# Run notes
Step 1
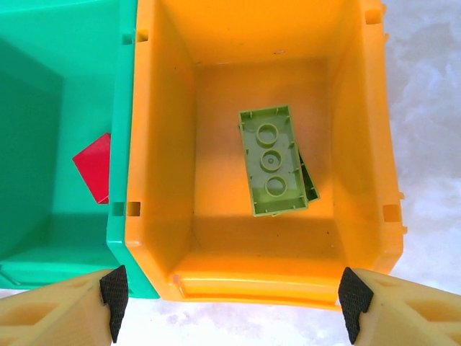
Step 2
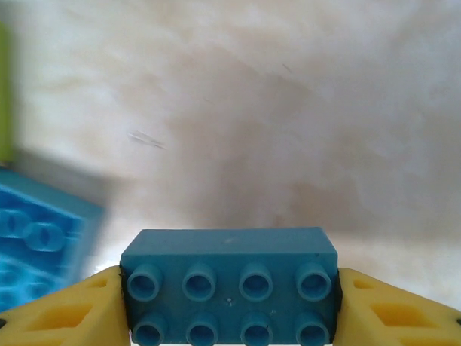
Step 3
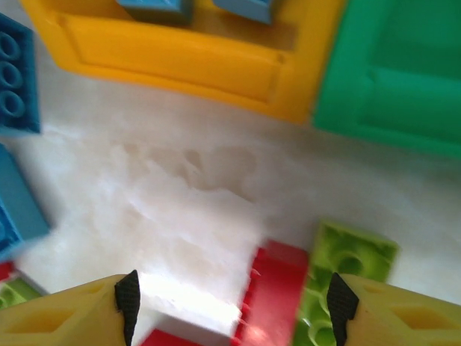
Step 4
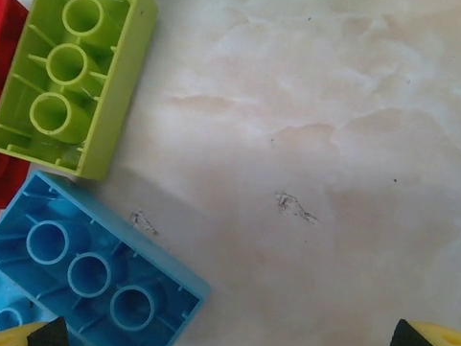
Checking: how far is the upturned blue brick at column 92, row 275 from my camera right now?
about 11.4cm
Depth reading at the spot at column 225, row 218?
about 13.0cm
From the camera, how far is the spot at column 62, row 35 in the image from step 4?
about 12.8cm
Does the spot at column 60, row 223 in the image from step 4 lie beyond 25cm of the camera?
no
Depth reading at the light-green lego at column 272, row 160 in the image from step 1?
about 17.0cm
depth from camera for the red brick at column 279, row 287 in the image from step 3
about 11.9cm
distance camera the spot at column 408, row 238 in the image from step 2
about 13.8cm
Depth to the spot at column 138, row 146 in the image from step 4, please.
about 13.5cm
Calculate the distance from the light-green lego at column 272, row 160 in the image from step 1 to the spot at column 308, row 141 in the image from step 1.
about 4.5cm
